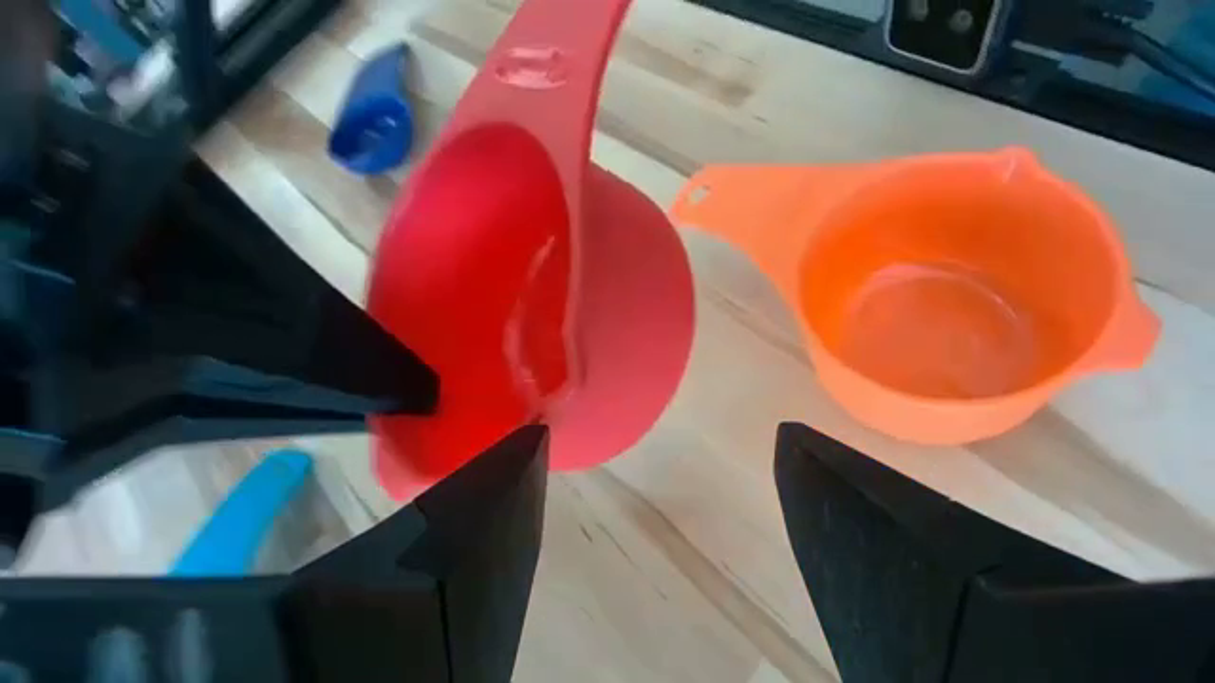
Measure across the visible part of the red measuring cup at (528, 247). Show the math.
True span ≈ 7.4 cm
Edges: (377, 249), (681, 245)
Span in pixels = √((681 - 377)² + (249 - 245)²) = 304 px
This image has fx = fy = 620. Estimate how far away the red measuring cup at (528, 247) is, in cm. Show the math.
Distance from the camera = focal length · true span / span in pixels = 620 · 7.4 / 304 = 15.1 cm
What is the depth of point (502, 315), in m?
0.164
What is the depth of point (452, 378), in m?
0.159
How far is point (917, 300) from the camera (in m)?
0.225
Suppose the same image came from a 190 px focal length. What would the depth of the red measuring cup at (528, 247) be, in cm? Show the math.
Distance from the camera = focal length · true span / span in pixels = 190 · 7.4 / 304 = 4.6 cm
